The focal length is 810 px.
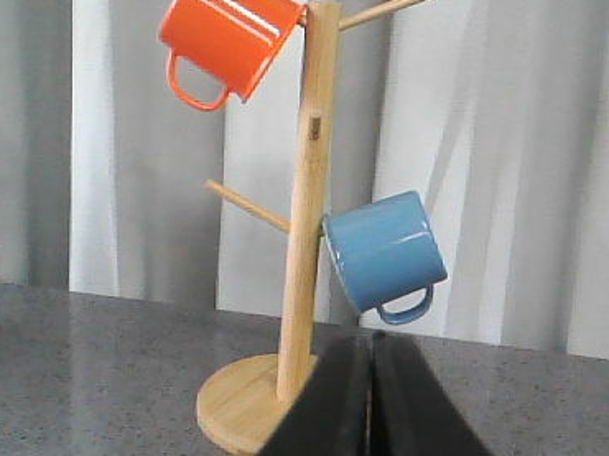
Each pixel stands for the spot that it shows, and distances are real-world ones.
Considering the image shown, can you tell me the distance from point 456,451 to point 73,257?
0.708m

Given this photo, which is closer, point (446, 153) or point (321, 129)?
point (321, 129)

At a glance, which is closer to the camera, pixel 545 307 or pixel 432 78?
pixel 432 78

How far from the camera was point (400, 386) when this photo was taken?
0.096 meters

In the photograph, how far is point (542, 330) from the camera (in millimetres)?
713

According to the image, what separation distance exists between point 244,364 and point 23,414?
0.506ft

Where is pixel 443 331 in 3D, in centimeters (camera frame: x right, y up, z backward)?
(12.3, -9.2, -71.3)

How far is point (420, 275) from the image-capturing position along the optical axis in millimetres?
531

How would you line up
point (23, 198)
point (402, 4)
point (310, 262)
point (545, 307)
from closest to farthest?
1. point (402, 4)
2. point (310, 262)
3. point (545, 307)
4. point (23, 198)

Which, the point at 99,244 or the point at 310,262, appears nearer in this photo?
the point at 310,262

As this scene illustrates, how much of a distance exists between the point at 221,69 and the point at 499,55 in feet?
0.795

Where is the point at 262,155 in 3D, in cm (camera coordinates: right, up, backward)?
(-3.6, 6.2, -70.0)

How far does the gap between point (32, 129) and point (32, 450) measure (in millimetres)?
322

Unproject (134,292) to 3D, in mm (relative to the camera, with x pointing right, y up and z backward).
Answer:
(-155, -58, -759)

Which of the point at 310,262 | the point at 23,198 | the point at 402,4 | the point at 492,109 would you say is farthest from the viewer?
the point at 23,198

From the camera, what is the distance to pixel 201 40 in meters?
0.492

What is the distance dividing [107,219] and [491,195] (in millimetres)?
334

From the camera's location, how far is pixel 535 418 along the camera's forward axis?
0.597 meters

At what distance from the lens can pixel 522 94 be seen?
0.638 m

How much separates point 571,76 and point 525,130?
5.7 cm

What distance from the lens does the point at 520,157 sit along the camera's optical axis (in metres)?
0.655

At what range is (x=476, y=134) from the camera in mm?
643

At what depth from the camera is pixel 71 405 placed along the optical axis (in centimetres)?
58.4
